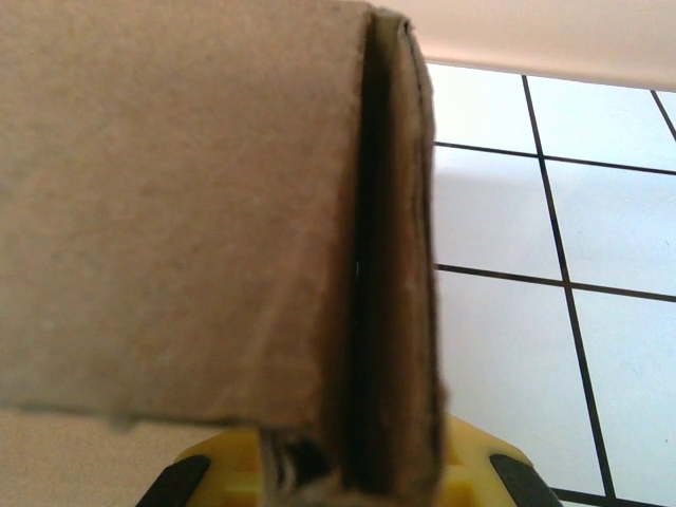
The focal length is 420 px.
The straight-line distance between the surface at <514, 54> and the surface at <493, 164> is 14 cm.
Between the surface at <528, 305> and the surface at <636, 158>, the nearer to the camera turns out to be the surface at <528, 305>.
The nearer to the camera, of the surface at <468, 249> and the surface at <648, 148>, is the surface at <468, 249>.
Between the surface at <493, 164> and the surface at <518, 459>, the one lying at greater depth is the surface at <493, 164>.
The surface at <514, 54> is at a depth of 35 cm.
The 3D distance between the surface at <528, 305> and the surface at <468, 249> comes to 4 cm.
